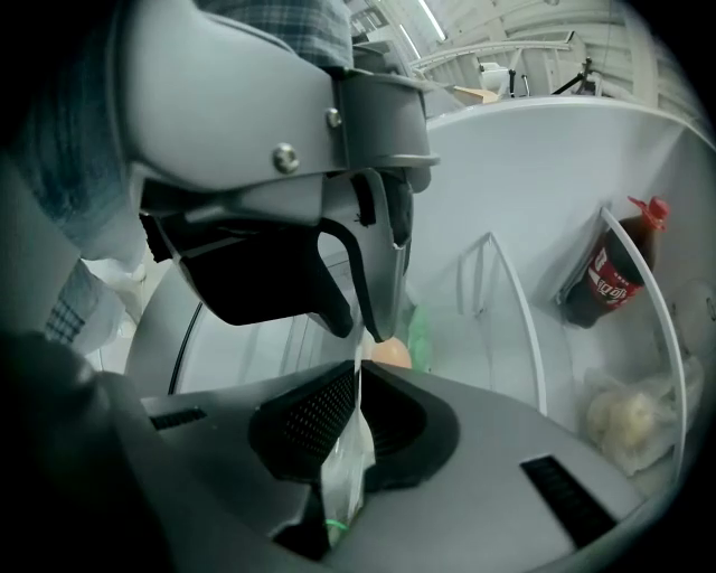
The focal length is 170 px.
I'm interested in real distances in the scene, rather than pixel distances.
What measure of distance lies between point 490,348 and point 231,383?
48.3 centimetres

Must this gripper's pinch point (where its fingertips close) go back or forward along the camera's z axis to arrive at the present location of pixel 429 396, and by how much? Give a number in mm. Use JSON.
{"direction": "back", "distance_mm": 59}

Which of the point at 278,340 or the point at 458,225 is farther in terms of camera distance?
the point at 278,340

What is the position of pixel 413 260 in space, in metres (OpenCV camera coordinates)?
(0.083, -0.033, 0.250)

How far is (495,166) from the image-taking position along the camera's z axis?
0.118 m

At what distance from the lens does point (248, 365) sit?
183mm

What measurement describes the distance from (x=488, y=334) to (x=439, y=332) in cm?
12.0

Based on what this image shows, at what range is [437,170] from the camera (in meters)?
0.137

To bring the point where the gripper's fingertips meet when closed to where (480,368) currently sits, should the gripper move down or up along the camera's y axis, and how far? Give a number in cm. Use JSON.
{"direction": "down", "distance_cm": 14.2}

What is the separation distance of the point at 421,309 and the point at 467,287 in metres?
0.105

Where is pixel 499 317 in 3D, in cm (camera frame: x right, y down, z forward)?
(33.8, 8.6, 33.5)

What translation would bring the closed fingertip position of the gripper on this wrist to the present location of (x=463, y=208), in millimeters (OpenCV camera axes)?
(125, -136, 59)

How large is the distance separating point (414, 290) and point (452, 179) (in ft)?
0.705

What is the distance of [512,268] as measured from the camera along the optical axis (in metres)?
0.149

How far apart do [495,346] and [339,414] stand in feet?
1.357

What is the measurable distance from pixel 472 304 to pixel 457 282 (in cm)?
11.4

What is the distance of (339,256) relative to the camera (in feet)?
0.817

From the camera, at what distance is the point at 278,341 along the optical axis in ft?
0.749

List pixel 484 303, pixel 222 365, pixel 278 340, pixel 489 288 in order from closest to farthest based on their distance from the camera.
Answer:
pixel 222 365 → pixel 278 340 → pixel 489 288 → pixel 484 303

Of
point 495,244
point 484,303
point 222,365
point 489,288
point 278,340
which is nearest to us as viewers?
point 222,365

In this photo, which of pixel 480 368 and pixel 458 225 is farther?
pixel 480 368

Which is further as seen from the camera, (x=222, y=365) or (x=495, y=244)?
(x=495, y=244)

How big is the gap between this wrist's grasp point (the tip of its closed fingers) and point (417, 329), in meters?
0.248

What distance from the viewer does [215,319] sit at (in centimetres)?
16.0

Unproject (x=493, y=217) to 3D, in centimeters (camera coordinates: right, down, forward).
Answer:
(16.2, -7.7, 16.5)

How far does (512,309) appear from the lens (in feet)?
1.061

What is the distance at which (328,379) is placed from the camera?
0.211ft
